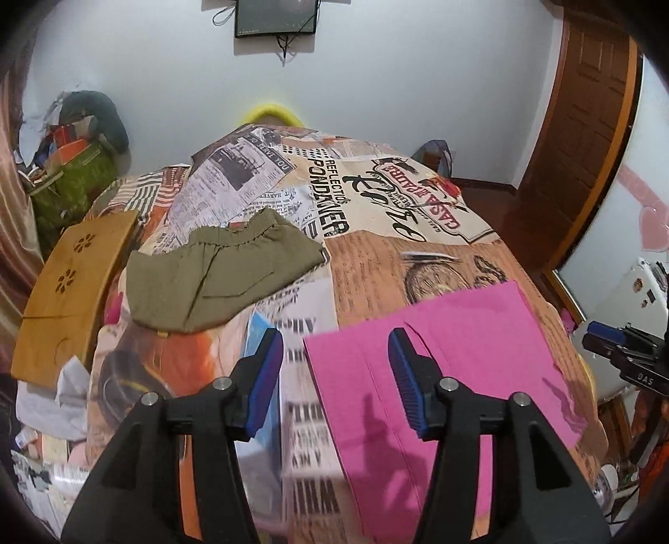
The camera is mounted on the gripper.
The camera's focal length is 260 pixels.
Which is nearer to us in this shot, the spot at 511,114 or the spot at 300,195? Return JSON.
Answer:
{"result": "spot at 300,195"}
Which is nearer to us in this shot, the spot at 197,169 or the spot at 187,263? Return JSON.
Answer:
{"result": "spot at 187,263"}
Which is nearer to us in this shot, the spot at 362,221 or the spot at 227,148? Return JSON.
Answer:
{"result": "spot at 362,221"}
